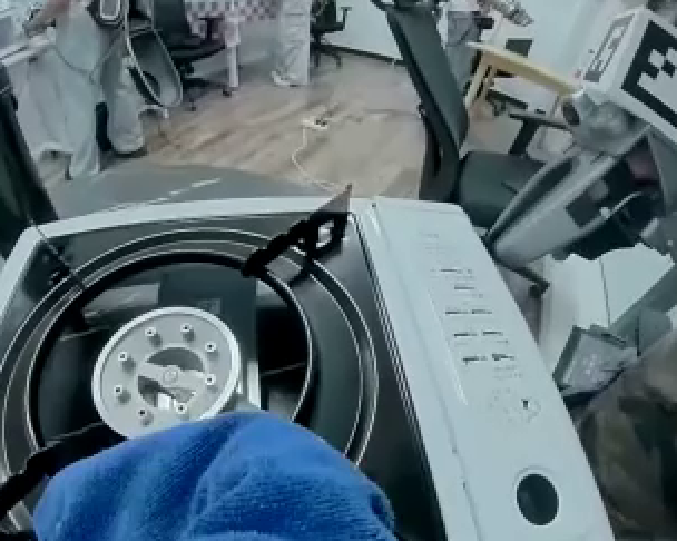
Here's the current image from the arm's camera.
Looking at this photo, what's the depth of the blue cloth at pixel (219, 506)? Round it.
Approx. 7 cm.
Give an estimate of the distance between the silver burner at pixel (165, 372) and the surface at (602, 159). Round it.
Approx. 27 cm.
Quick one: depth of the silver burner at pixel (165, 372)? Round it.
Approx. 14 cm.
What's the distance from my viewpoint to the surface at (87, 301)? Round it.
Approx. 16 cm.
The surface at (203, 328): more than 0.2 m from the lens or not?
No.
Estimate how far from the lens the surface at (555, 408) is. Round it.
Approx. 14 cm.
